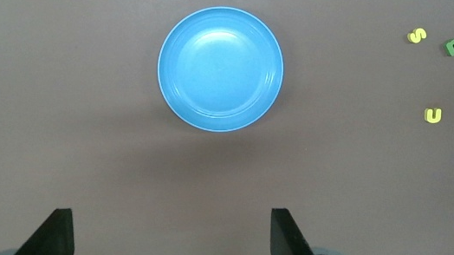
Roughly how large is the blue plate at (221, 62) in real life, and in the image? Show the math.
Real span: about 19.7 cm
Edge pixels: (158, 69), (283, 69)
Span in the image = 283 - 158 = 125 px
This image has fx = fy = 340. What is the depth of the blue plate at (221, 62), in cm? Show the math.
Depth = focal length * real span / span in the image = 340 * 19.7 / 125 = 53.6 cm
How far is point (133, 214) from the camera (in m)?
0.589
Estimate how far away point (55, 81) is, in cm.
55.3
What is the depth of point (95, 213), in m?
0.590
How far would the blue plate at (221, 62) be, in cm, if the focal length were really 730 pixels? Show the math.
Depth = focal length * real span / span in the image = 730 * 19.7 / 125 = 115.0 cm
